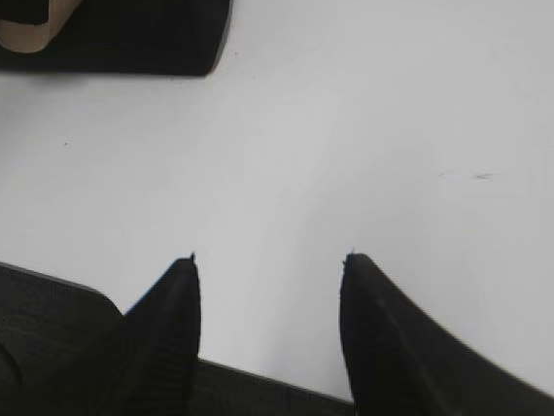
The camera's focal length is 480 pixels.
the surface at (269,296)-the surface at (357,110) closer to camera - the surface at (269,296)
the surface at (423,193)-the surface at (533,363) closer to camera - the surface at (533,363)
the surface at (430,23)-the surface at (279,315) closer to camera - the surface at (279,315)
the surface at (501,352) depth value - 311 millimeters
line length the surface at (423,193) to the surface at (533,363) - 131 millimeters
